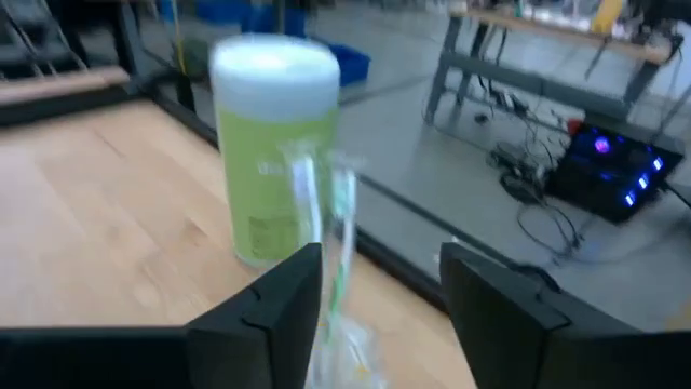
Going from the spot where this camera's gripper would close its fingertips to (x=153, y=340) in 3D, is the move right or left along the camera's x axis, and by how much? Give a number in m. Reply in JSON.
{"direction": "left", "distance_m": 0.030}

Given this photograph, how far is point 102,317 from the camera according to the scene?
0.315 m

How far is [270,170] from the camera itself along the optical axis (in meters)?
0.293

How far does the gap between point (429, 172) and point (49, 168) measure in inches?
75.98

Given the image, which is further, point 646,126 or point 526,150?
point 526,150

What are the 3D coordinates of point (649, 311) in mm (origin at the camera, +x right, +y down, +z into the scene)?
(1273, 487, 1456)

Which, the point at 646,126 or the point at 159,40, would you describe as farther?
the point at 159,40

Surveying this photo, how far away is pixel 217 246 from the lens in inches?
15.65

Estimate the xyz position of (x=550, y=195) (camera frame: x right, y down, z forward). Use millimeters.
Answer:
(1228, -7, 2102)

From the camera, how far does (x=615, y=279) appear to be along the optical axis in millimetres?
1592

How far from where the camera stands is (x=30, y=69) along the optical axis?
5.698ft

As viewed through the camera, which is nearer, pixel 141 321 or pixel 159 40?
pixel 141 321

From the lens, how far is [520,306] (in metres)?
0.065

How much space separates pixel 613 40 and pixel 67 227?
94.35 inches

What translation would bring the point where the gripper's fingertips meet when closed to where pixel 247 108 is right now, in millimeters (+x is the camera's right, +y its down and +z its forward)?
(-85, -84, 150)

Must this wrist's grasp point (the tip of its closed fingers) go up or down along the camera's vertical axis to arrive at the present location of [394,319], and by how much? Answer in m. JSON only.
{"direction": "down", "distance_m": 0.104}

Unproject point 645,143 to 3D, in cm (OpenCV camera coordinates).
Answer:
(151.9, -27.0, 176.1)

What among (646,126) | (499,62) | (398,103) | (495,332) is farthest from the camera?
(398,103)

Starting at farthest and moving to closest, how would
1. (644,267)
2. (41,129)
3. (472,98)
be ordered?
(472,98) > (644,267) > (41,129)

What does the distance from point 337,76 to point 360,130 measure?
2.262m

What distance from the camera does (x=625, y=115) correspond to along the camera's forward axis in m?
1.931

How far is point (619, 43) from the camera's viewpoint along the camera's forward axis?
180.2 centimetres

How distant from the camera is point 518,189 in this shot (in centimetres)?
206.1

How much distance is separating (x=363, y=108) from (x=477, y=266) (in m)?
2.836

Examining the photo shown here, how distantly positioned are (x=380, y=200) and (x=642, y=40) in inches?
64.72

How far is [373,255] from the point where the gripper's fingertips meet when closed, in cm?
29.4

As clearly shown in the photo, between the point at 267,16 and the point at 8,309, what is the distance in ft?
10.041
